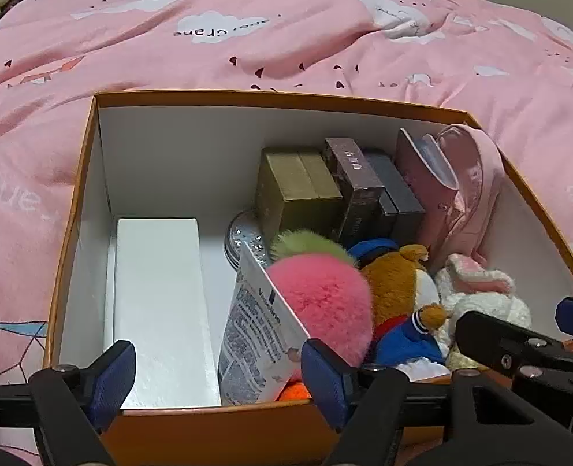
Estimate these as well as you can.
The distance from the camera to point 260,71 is 490 millimetres.
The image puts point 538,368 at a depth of 113 millimetres.
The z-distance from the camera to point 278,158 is 312 millimetres.
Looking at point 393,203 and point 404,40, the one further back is point 404,40.
